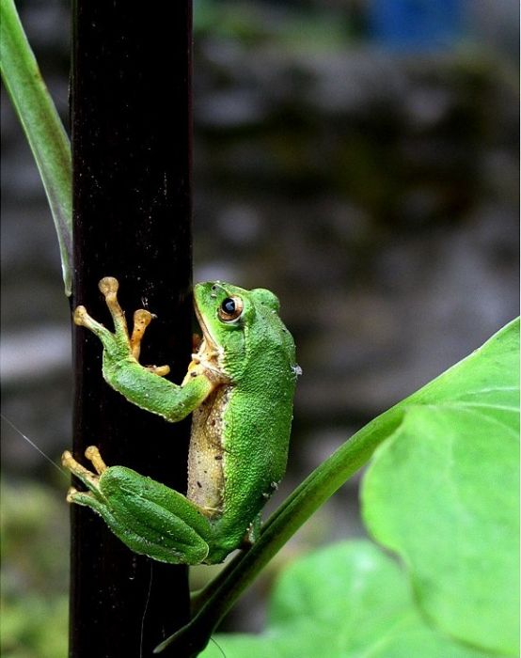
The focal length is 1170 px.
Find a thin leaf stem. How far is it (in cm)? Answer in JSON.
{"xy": [279, 530], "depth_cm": 17.7}
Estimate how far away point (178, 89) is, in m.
0.167
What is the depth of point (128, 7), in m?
0.162
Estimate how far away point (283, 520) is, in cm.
17.8
